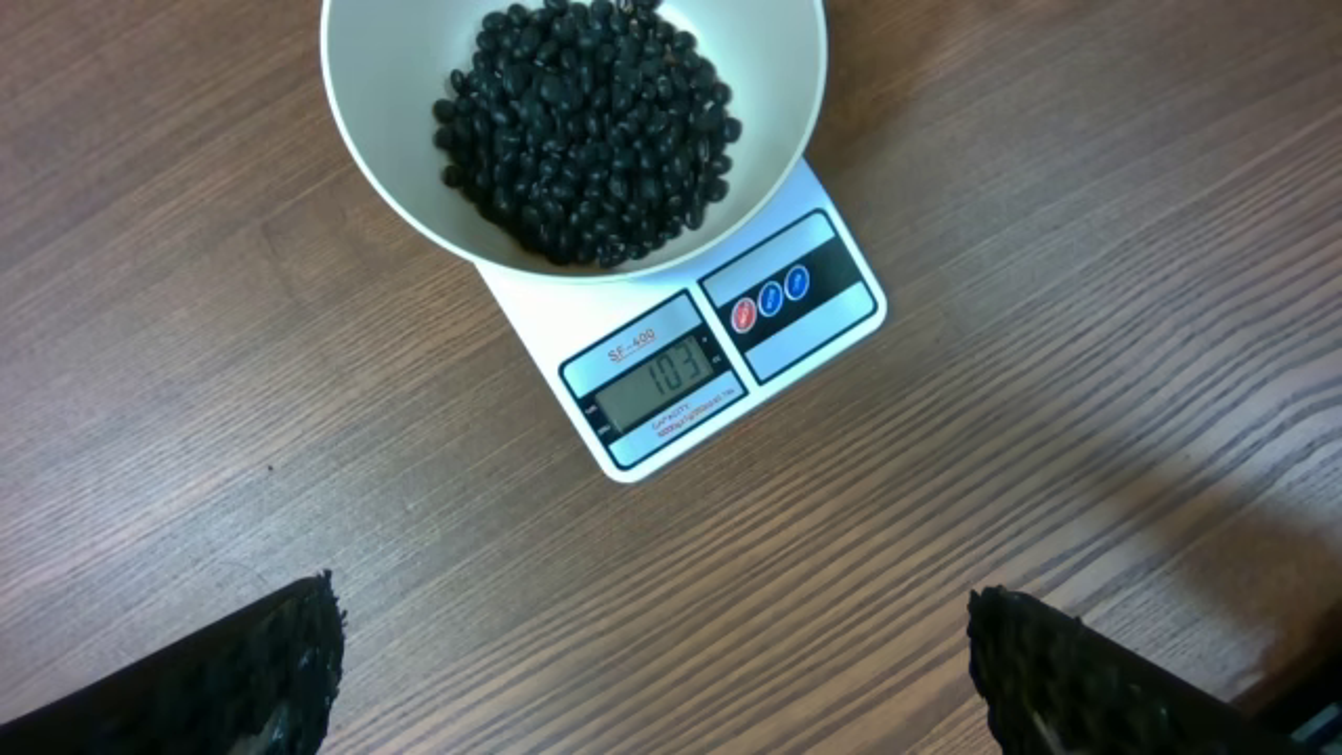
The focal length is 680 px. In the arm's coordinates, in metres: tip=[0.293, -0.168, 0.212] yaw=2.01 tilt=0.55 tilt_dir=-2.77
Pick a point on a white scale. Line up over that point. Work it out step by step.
White scale: pixel (667, 349)
Where the gripper would land: (648, 495)
Error right in the picture ≈ 0.008 m
Error up in the picture ≈ 0.066 m
Picture right, in the arm's axes = (cos(yaw), sin(yaw)) = (cos(2.01), sin(2.01)) = (-0.425, 0.905)
Picture up, in the arm's axes = (-sin(yaw), cos(yaw)) = (-0.905, -0.425)
Move = error right × picture right + error up × picture up = 0.008 × (-0.425, 0.905) + 0.066 × (-0.905, -0.425) = (-0.063, -0.021) m
Target = tip + move = (0.293, -0.168) + (-0.063, -0.021) = (0.230, -0.189) m
Distance to move = √((-0.063)² + (-0.021)²) = 0.066 m
Lined up before moving (within 0.02 m)? 0.066 ≥ 0.02, so no
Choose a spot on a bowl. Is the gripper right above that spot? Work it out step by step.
Bowl: pixel (399, 42)
Where the gripper would land: (648, 495)
Error right in the picture ≈ -0.097 m
Error up in the picture ≈ 0.173 m
Picture right, in the arm's axes = (cos(yaw), sin(yaw)) = (cos(2.01), sin(2.01)) = (-0.425, 0.905)
Picture up, in the arm's axes = (-sin(yaw), cos(yaw)) = (-0.905, -0.425)
Move = error right × picture right + error up × picture up = -0.097 × (-0.425, 0.905) + 0.173 × (-0.905, -0.425) = (-0.115, -0.161) m
Target = tip + move = (0.293, -0.168) + (-0.115, -0.161) = (0.178, -0.329) m
Distance to move = √((-0.115)² + (-0.161)²) = 0.198 m
Lined up (within 0.02 m)? 0.198 ≥ 0.02, so no
